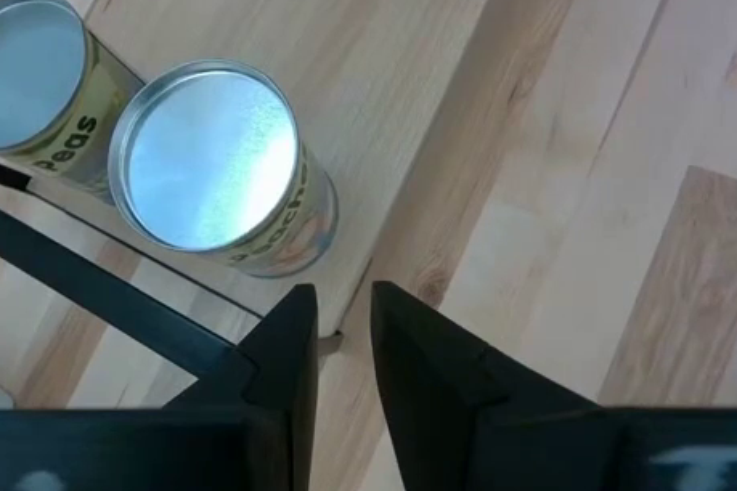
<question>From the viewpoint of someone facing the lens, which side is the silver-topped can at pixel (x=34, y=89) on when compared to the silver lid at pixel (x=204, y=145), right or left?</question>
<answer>right</answer>
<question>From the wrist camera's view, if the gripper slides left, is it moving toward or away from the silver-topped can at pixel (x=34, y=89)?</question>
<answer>toward</answer>
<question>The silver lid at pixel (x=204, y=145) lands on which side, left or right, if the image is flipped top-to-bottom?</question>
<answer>left</answer>
